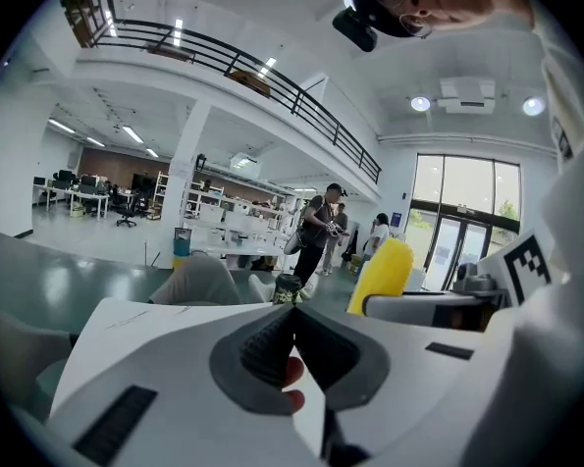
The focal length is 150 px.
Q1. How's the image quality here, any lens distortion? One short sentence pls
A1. It's a bit soft, with strong fisheye distortion and dark corners.

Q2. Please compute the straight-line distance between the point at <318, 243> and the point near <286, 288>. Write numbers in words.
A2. One hundred forty-seven centimetres.

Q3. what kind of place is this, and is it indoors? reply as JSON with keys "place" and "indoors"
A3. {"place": "open-plan office or workshop", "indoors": true}

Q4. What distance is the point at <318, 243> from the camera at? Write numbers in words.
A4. One hundred eighty-seven centimetres.

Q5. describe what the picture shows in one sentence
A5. A wide-angle view past dark gripper jaws over a white table, with a yellow object to the right, people standing behind, and a bright two-level room with desks, shelves and tall glass doors.

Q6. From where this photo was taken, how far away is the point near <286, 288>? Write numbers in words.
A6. Forty-four centimetres.

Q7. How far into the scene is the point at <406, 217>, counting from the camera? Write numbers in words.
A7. Three hundred seventy-nine centimetres.

